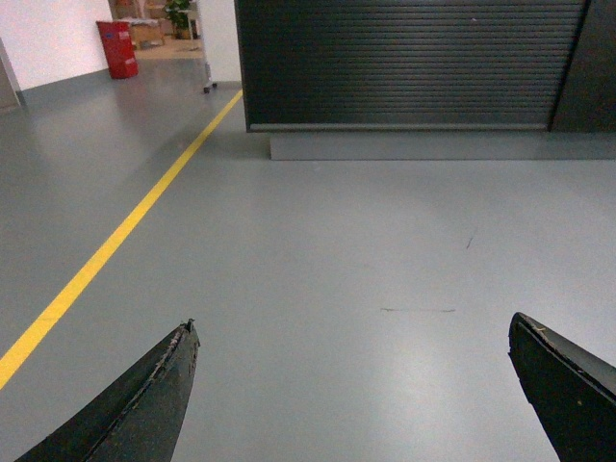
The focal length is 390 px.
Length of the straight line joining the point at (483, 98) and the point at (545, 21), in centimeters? ~33.4 centimeters
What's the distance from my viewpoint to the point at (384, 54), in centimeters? ~152.1 centimeters
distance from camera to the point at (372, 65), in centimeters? ~154.0 centimeters
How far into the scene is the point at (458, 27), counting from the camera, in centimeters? ~147.5 centimeters
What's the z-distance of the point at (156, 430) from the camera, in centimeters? ~7.9 centimeters
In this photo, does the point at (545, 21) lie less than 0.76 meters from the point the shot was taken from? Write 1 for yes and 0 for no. 0
